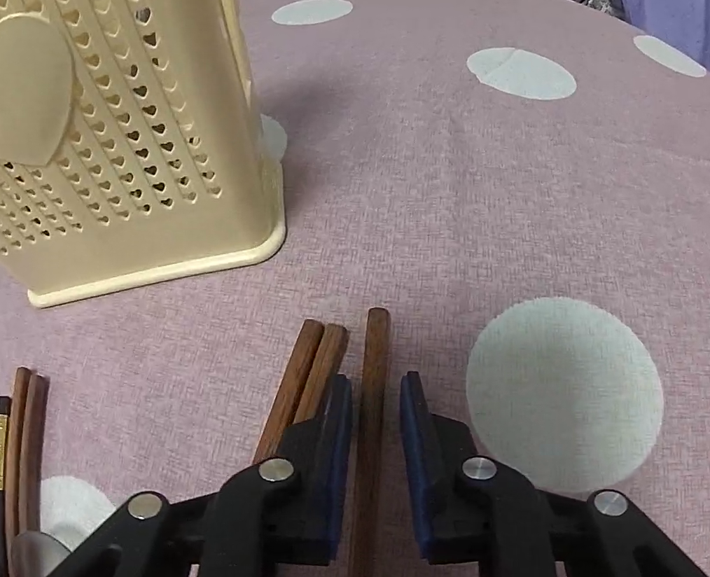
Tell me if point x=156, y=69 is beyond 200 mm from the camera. no
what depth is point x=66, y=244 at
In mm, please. 140
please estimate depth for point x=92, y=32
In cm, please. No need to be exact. 8
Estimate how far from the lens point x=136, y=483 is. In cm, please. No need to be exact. 12
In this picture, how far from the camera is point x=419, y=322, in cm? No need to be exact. 14
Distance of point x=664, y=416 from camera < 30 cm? yes
